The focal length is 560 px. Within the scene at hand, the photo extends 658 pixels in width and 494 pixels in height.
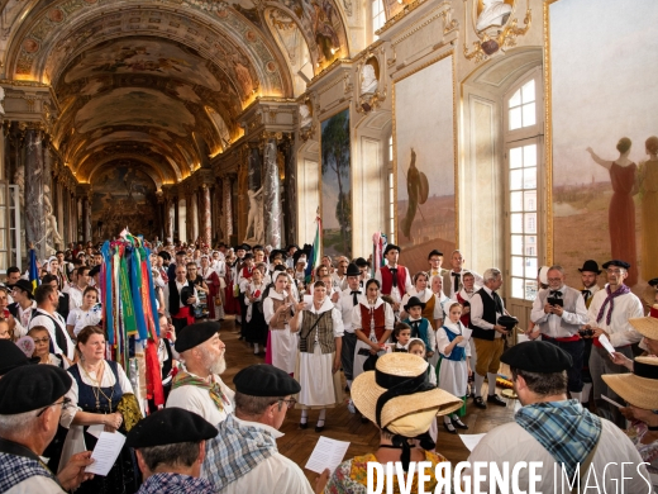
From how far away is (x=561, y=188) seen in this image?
311 inches

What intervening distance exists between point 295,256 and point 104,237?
4386cm

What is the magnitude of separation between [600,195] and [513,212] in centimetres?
294

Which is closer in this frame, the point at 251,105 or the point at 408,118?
the point at 408,118

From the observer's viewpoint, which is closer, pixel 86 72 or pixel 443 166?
pixel 443 166

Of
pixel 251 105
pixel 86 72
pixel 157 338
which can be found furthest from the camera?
pixel 86 72

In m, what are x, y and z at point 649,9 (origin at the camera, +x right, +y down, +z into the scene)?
(3.67, -2.72, 6.53)

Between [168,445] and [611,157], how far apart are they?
6.73 meters

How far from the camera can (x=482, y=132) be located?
10395 mm

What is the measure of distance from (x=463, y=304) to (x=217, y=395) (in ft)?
16.8

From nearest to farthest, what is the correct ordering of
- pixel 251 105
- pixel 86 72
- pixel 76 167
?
pixel 251 105 < pixel 86 72 < pixel 76 167

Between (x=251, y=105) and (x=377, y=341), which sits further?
(x=251, y=105)

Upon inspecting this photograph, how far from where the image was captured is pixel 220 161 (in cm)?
2953

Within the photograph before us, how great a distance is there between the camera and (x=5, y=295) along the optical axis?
632cm

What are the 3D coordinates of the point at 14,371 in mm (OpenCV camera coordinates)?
(-1397, 554, 2465)

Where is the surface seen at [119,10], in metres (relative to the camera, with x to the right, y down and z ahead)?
(-6.97, -7.85, 18.55)

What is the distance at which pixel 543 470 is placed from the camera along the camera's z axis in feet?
8.14

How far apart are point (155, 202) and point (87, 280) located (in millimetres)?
45204

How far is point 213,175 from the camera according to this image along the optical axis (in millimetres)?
32356

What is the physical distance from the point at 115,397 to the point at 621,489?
3.31 m

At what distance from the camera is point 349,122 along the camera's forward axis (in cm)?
1481

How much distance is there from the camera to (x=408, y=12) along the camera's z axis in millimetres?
11116

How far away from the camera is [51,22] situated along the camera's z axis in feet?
57.2
